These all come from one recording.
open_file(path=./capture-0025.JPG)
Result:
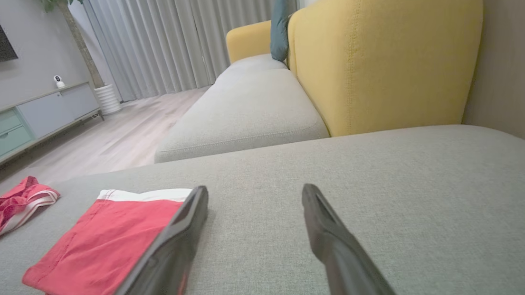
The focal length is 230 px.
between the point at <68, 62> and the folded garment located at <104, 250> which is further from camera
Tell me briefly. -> I'd go with the point at <68, 62>.
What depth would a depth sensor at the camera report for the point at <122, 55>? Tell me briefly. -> It's about 374.5 centimeters away.
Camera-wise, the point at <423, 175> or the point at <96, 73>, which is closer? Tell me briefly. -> That would be the point at <423, 175>.
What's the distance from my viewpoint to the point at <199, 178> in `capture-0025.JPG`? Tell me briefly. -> Roughly 42.6 centimeters.
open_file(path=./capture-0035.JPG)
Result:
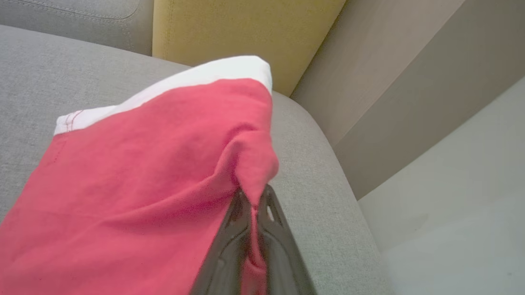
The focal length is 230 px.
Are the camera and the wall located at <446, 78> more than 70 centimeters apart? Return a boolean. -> False
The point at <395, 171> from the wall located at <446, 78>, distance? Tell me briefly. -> The distance is about 23.5 centimeters.
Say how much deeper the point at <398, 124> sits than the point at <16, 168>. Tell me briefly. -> Estimated 26.1 centimeters.
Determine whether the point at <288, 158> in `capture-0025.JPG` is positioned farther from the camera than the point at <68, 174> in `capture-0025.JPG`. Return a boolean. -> False
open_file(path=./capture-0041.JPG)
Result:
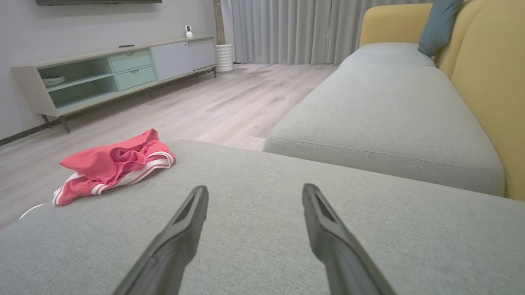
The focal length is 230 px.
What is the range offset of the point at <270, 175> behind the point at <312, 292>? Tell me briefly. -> My estimate is 19.6 centimeters.
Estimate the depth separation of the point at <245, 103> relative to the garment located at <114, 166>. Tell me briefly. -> Estimated 173.1 centimeters.
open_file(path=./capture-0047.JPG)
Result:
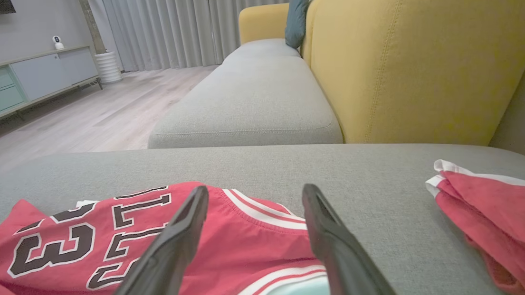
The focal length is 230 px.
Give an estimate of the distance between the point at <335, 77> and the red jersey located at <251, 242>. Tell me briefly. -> Close to 69.3 centimeters.
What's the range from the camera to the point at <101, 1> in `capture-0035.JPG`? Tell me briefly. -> It's about 44.4 centimeters away.
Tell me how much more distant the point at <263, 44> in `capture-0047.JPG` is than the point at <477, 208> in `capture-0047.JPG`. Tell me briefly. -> Roughly 206.6 centimeters farther from the camera.
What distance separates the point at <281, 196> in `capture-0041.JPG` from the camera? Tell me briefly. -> It's roughly 35.2 centimeters from the lens.
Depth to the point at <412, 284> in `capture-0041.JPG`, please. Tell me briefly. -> The point at <412, 284> in `capture-0041.JPG` sits about 21.6 centimeters away.
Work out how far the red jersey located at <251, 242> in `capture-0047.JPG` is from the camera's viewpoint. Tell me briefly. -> About 22.1 centimeters from the camera.
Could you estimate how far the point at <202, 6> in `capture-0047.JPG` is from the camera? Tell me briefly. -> 344.3 centimeters from the camera.
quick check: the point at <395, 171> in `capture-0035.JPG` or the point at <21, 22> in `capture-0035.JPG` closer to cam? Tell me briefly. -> That would be the point at <21, 22> in `capture-0035.JPG`.
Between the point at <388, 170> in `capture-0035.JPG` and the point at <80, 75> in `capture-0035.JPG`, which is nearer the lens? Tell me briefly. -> Looks like the point at <80, 75> in `capture-0035.JPG`.
